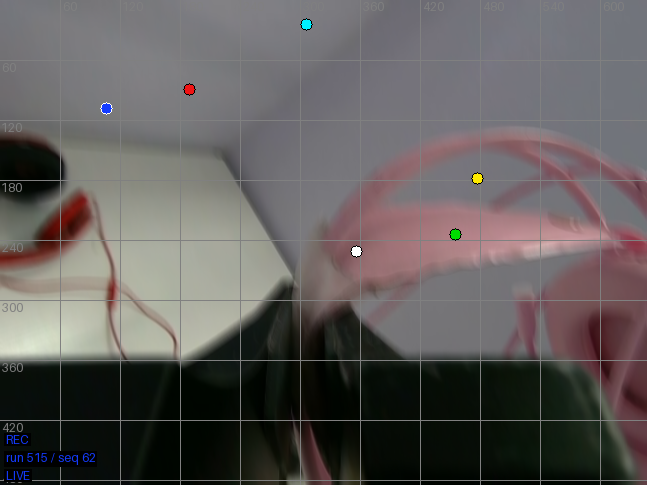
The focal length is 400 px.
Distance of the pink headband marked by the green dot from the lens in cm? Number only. 13.2
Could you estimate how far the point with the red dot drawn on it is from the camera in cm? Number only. 71.9
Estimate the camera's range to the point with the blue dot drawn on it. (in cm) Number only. 64.5
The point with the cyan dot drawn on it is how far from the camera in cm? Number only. 73.6
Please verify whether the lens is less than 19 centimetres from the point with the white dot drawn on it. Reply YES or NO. YES
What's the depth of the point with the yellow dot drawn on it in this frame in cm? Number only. 78.4
